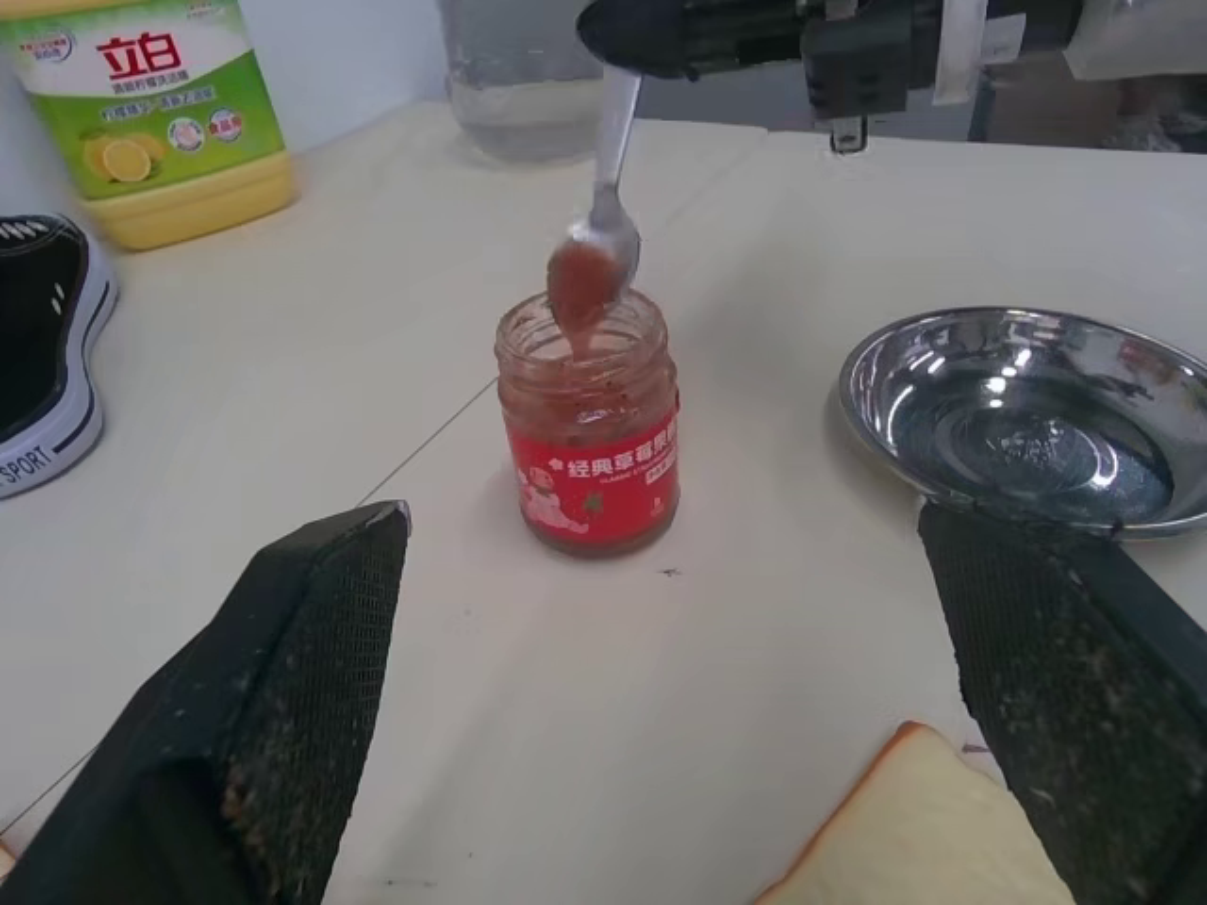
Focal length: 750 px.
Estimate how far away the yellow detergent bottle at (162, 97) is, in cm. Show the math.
Actual size ≈ 13.7 cm
Opposite edges: (54, 134), (257, 65)
Size in pixels = √((257 − 54)² + (134 − 65)²) = 214 px
Depth = focal length × actual size / size in pixels = 750 × 13.7 / 214 = 48.0 cm
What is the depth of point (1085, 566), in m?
0.070
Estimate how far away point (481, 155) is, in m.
0.645
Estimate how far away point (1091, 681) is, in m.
0.066
